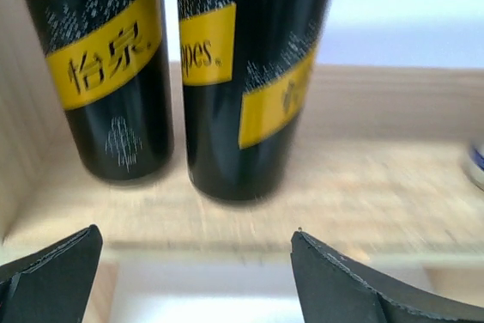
How far sideways must you move the gripper to be aligned with the black can @ (x=101, y=36)?
With respect to the gripper tips, the lateral displacement of the black can @ (x=101, y=36) is 3.6cm left.
